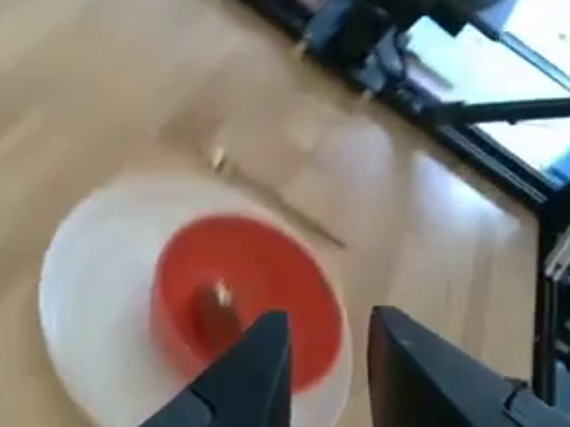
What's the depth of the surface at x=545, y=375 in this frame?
Around 0.688 metres
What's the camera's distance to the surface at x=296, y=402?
Around 0.490 metres
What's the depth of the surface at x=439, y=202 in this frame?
Around 0.794 metres
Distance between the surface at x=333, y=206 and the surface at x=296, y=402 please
Around 0.255 metres
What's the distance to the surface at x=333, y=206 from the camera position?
Around 0.689 metres
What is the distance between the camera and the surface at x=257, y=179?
Around 0.653 metres
